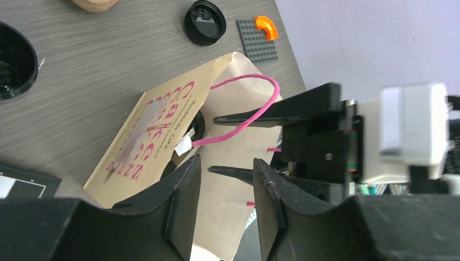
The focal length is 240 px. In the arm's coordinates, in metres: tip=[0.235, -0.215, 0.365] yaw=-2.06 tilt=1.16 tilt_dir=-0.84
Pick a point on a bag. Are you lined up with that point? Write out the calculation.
Bag: pixel (114, 183)
Where the gripper would land if it went straight down: (109, 166)
Error right in the image ≈ -0.022 m, ignoring height (the point only appears right of the landing spot because of the viewpoint)
Error up in the image ≈ -0.023 m
Image right, in the arm's axes = (cos(yaw), sin(yaw)) = (cos(-2.06), sin(-2.06)) = (-0.470, -0.883)
Image up, in the arm's axes = (-sin(yaw), cos(yaw)) = (0.883, -0.470)
Move = error right × image right + error up × image up = -0.022 × (-0.470, -0.883) + (-0.023) × (0.883, -0.470) = (-0.010, 0.030) m
Target = tip + move = (0.235, -0.215) + (-0.010, 0.030) = (0.225, -0.185) m
Length of the move = √((-0.010)² + 0.030²) = 0.032 m
Lined up (within 0.02 m)? 0.032 ≥ 0.02, so no
